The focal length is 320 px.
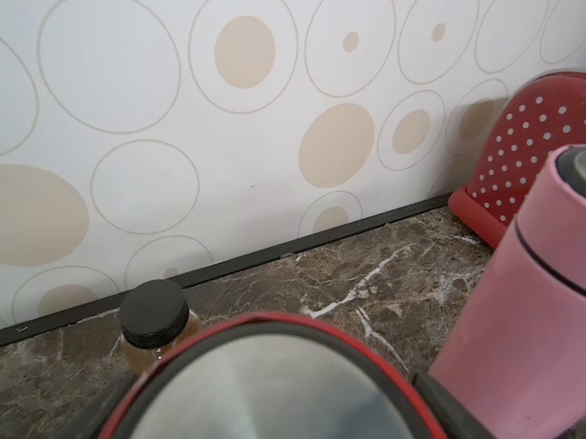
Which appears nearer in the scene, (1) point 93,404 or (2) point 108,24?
(1) point 93,404

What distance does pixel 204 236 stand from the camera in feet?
1.26

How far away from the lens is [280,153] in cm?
36.4

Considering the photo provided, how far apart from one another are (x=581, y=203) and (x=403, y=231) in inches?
12.69

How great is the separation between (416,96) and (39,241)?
0.44 metres

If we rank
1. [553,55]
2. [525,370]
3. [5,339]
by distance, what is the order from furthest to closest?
[553,55] → [5,339] → [525,370]

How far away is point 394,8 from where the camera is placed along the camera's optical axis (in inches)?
12.71

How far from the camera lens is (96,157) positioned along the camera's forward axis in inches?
11.04

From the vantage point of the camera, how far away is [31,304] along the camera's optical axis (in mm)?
328

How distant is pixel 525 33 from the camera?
41.5 centimetres

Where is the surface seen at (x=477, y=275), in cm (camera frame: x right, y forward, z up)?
(20.9, 38.4, -5.9)

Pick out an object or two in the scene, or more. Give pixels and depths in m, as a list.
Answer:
- small black-capped jar (155,316): 0.203 m

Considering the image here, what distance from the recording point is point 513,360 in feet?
0.51

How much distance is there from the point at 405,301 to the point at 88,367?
314 millimetres

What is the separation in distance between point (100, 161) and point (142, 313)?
0.512ft

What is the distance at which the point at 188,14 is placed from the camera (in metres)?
0.25

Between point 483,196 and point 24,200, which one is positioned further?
point 483,196

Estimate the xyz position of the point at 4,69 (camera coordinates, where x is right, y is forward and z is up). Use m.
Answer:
(-0.211, 0.218, 0.103)
